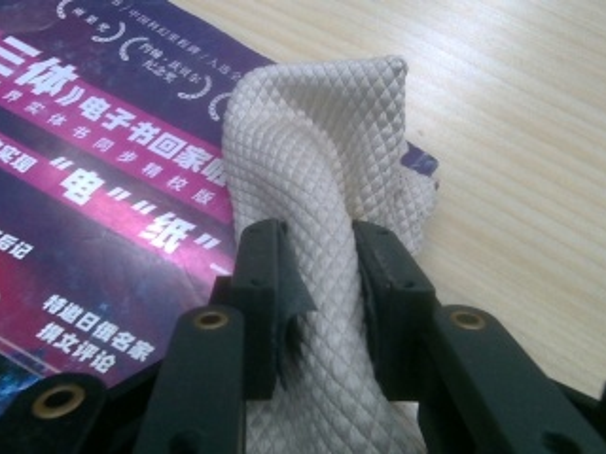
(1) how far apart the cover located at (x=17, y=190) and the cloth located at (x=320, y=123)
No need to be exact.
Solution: ~0.09 meters
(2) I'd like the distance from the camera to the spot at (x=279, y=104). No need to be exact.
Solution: ~0.11 meters
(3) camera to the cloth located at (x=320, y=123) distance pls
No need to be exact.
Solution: ~0.11 meters
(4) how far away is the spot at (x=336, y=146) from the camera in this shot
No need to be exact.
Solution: ~0.11 meters
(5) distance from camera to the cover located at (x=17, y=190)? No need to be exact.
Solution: ~0.12 meters
